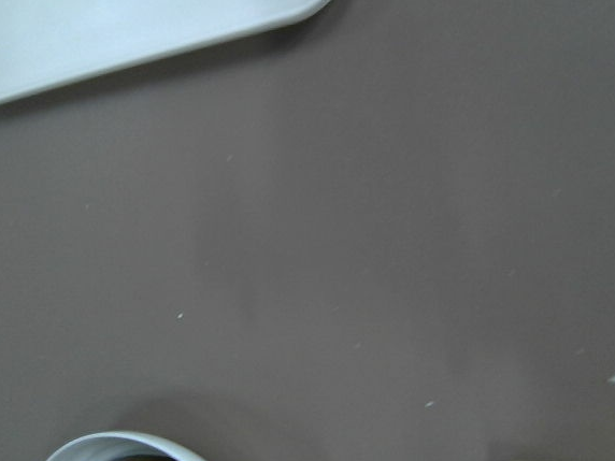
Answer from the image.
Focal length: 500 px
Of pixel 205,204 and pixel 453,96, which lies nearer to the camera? Pixel 453,96
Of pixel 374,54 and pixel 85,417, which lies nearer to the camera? Pixel 374,54
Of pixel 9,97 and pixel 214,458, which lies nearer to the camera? Pixel 214,458
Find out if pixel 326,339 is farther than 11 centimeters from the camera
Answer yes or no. Yes
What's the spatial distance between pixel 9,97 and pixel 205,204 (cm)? 16.0 centimeters
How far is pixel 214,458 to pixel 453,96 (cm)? 22.1 centimeters
